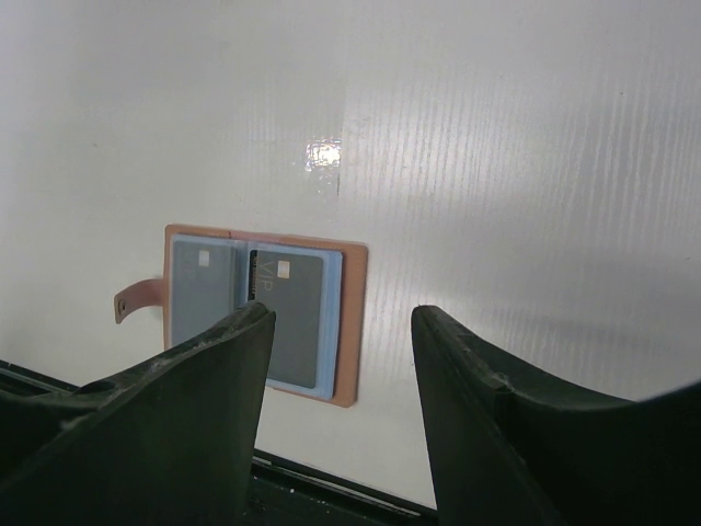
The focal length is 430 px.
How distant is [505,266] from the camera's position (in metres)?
0.235

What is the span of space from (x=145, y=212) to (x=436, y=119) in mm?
226

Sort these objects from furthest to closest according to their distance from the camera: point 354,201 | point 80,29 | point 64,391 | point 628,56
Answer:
point 64,391 > point 80,29 > point 354,201 > point 628,56

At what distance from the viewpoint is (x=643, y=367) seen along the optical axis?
0.214 m

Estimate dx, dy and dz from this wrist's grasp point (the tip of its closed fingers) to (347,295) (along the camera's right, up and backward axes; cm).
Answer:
(0.2, -0.3, -11.8)

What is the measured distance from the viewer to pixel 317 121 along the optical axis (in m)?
0.269

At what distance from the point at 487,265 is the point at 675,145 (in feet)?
0.340

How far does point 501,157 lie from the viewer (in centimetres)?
23.1

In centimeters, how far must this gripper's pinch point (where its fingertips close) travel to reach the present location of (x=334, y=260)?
11.8

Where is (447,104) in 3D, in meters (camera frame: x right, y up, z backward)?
(0.056, 0.087, -0.239)

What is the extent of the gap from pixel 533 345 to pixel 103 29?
37.9 cm

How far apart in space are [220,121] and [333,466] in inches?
9.68

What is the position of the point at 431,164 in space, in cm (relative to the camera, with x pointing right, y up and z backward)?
(4.7, 5.4, -24.5)

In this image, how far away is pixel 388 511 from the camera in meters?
0.273

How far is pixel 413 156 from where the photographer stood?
0.249 m

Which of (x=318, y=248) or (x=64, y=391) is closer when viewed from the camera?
(x=318, y=248)

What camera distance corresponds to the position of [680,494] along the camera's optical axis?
0.116 ft

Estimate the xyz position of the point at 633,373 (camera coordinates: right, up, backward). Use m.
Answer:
(0.145, -0.057, -0.216)

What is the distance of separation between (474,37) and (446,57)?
0.057 ft

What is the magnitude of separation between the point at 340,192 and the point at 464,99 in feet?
0.293

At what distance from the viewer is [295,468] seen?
0.296 meters

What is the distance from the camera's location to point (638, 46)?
20.5cm

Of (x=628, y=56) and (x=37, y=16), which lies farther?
(x=37, y=16)

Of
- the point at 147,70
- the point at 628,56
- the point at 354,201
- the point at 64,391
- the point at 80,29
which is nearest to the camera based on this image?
the point at 628,56

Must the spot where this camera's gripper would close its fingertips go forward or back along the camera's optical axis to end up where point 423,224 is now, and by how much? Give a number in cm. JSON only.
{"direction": "forward", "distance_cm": 10.0}

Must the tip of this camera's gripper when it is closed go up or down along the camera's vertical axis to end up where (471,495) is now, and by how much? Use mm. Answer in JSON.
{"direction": "down", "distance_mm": 26}

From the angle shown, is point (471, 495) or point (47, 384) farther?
point (47, 384)
